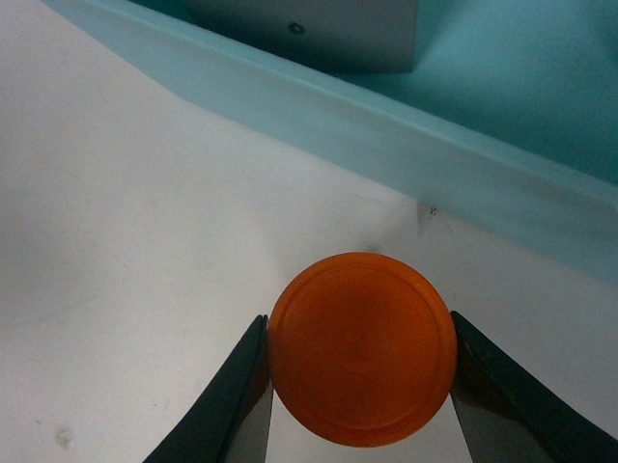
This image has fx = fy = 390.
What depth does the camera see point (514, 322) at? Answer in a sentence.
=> Point (514, 322) sits 16.4 centimeters from the camera.
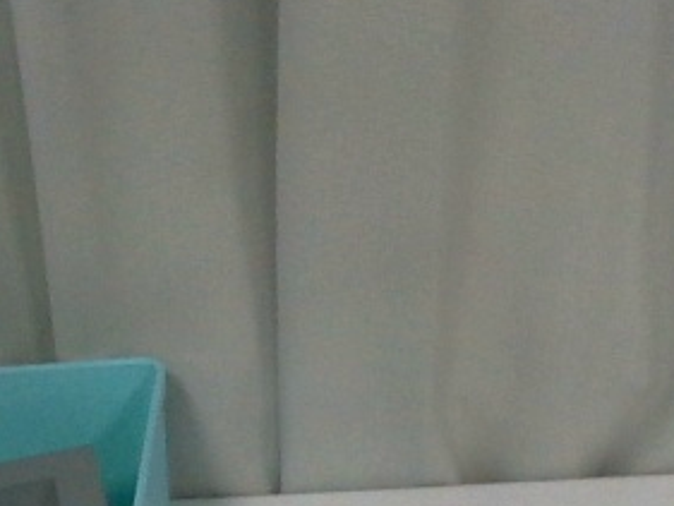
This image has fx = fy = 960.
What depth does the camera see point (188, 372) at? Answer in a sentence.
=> Point (188, 372) sits 49.6 centimeters from the camera.
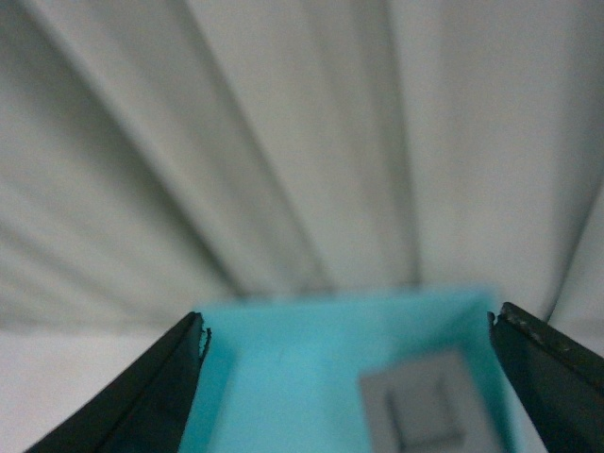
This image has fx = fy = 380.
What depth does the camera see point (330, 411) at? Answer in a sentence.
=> Point (330, 411) sits 38.6 centimeters from the camera.
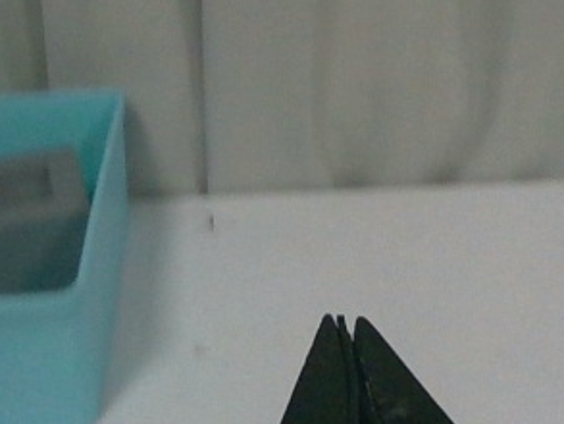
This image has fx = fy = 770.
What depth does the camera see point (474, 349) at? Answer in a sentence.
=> Point (474, 349) sits 48.4 centimeters from the camera.
